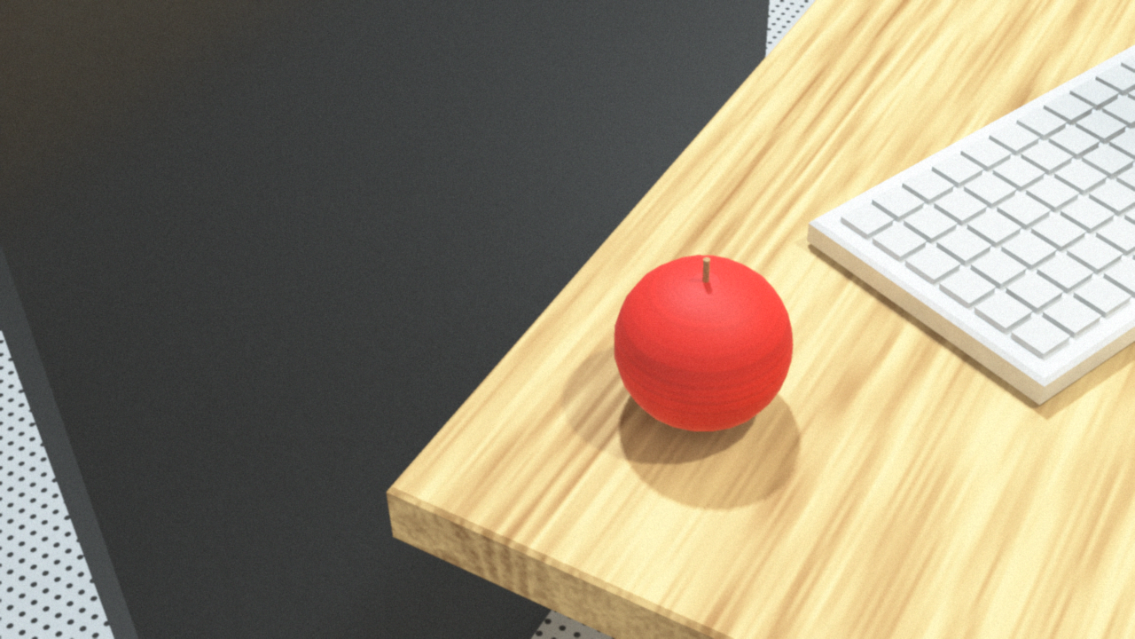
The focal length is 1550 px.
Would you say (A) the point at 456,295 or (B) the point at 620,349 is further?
(A) the point at 456,295

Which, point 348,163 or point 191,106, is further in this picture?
point 348,163

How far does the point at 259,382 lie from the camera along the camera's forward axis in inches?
31.27

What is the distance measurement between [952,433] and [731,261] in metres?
0.11

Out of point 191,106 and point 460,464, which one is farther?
point 191,106

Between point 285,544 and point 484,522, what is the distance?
1.082 ft

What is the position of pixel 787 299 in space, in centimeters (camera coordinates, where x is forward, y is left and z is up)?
(65.9, -9.3, 0.8)

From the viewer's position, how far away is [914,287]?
641 mm

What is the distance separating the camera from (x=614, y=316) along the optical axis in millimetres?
654

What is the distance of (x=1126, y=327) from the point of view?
62.2cm

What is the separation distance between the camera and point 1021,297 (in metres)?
0.63

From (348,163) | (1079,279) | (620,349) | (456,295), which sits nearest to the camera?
(620,349)

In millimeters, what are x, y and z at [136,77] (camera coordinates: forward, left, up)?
(640, 177, 100)

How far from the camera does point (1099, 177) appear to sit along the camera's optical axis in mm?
689

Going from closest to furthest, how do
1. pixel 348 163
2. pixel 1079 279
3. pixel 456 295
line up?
1. pixel 1079 279
2. pixel 348 163
3. pixel 456 295

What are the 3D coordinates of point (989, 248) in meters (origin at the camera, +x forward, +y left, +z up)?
(0.656, -0.178, 0.030)

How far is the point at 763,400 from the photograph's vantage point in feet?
1.90

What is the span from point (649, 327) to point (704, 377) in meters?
0.03

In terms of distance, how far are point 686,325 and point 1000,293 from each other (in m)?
0.15

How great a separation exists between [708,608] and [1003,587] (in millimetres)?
104

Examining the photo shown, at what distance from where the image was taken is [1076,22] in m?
0.81

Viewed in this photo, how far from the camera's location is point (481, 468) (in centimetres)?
59.2
